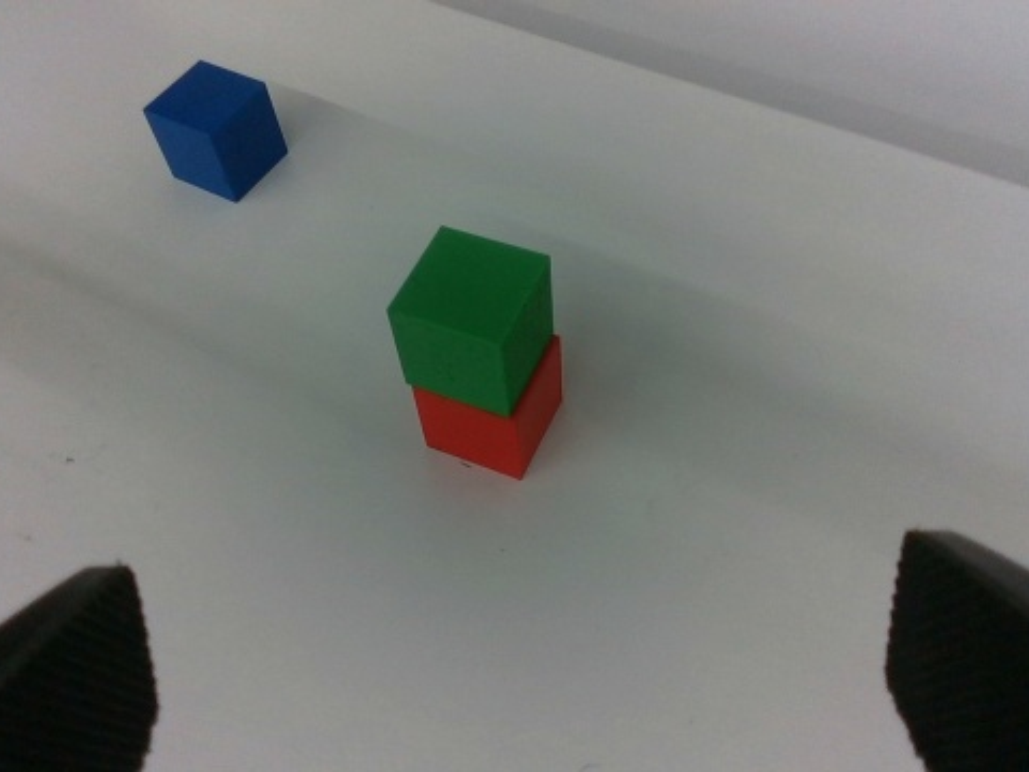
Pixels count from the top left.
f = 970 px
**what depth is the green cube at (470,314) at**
37.8 centimetres.

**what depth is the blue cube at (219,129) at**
53.2 centimetres.

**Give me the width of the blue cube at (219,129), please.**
7.5 centimetres.

